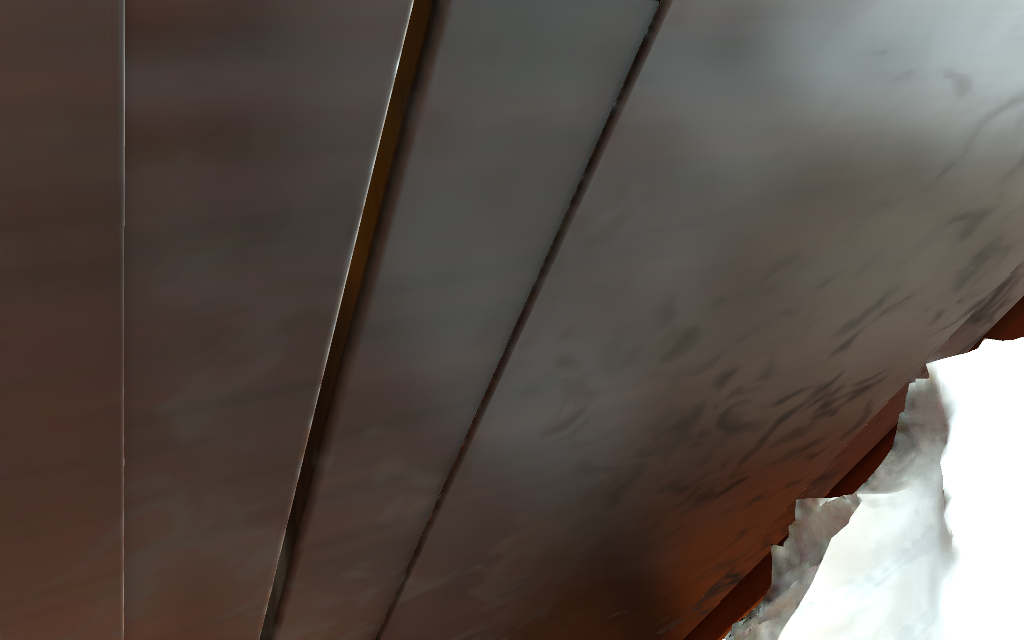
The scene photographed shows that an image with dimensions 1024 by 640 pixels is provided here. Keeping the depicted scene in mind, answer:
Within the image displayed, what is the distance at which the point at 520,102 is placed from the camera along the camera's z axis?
0.19 m

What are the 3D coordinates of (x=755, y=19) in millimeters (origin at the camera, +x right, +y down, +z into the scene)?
(51, -64, 201)

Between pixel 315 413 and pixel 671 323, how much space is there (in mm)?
111

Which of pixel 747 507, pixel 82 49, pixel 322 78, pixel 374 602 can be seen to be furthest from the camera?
pixel 747 507

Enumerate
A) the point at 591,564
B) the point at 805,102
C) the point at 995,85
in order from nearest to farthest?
the point at 805,102, the point at 995,85, the point at 591,564

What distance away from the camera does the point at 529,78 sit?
18.7 cm

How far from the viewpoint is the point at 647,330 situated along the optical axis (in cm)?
28.9

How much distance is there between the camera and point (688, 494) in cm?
43.9

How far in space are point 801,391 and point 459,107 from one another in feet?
0.87

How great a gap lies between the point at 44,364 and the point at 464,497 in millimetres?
167

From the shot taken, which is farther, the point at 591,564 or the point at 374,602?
the point at 591,564

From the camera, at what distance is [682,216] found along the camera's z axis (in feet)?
0.81

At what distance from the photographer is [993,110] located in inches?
11.20

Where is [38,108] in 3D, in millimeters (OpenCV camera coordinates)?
(-70, -31, 140)

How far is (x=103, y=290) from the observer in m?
0.17

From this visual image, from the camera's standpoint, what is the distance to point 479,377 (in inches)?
10.61

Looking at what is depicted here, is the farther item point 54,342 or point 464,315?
point 464,315

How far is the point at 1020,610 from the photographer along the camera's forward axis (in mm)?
184

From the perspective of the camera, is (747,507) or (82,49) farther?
(747,507)

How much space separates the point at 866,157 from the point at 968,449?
102mm

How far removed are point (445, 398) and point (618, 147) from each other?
0.308ft

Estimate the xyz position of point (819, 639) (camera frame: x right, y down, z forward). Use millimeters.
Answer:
(79, 82, 244)

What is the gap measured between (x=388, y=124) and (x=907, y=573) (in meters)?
0.15
